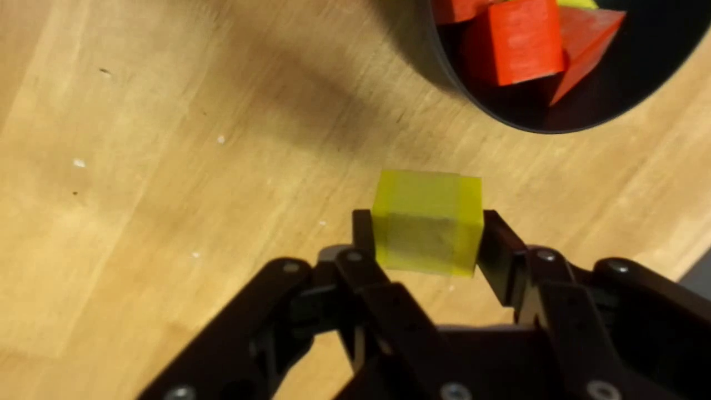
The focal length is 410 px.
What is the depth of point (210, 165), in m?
0.26
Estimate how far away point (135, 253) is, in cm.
26.9
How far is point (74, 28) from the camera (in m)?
0.21
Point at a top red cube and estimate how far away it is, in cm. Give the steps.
Location: (527, 44)
Endpoints: (462, 48), (562, 36)
Span in pixels = √((562 - 462)² + (48 - 36)²) = 101 px
Physical span ≈ 5.3 cm
Distance = focal length · physical span / span in pixels = 410 · 5.3 / 101 = 21.5 cm
